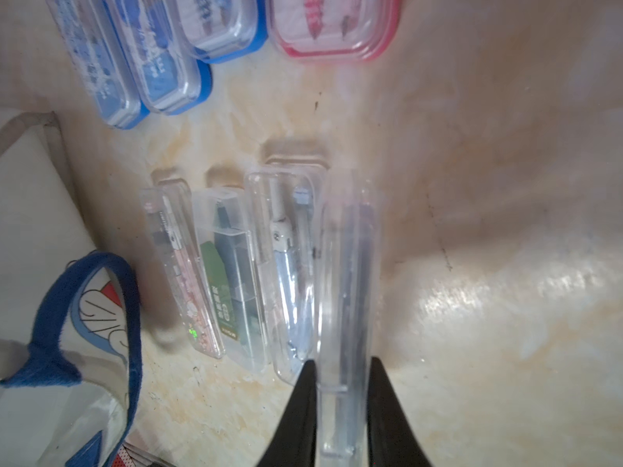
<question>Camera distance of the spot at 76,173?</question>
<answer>about 29.1 cm</answer>
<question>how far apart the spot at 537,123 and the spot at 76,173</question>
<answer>about 38.1 cm</answer>
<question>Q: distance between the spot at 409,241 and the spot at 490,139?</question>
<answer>about 4.8 cm</answer>
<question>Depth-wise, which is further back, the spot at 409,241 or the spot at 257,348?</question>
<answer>the spot at 257,348</answer>
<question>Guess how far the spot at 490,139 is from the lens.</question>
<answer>about 8.7 cm</answer>
